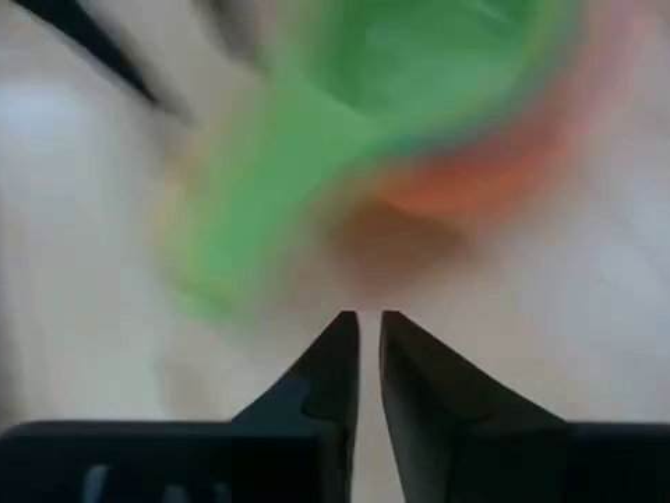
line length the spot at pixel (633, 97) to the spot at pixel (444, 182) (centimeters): 6.5
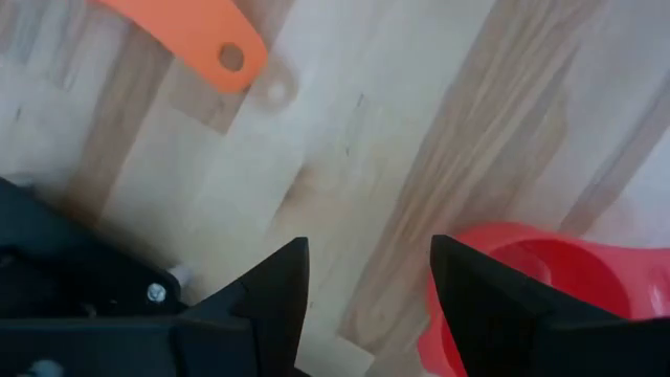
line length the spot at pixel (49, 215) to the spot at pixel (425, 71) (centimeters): 19.0
